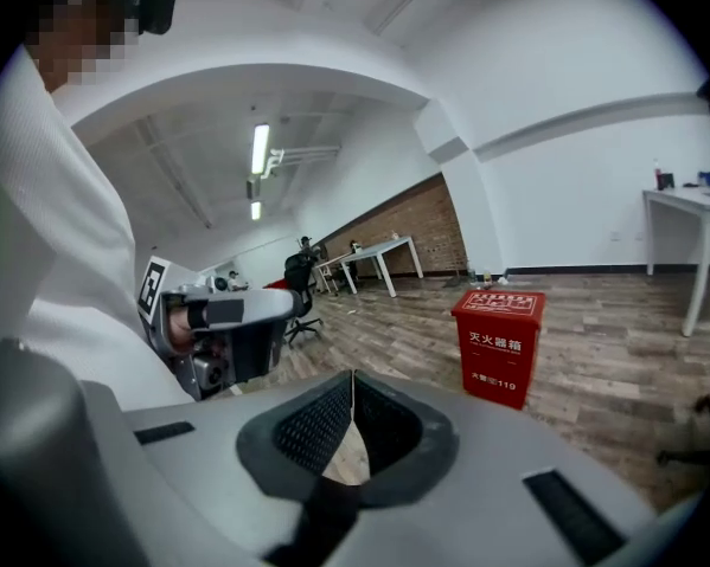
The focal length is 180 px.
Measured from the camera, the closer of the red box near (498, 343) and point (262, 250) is the red box near (498, 343).
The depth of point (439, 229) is 2.34 meters.
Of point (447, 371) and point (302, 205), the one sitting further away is point (302, 205).
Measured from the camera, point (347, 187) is 3.26 meters away.
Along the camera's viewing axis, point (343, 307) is 3.02 meters out.
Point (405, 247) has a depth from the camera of 2.96 meters.
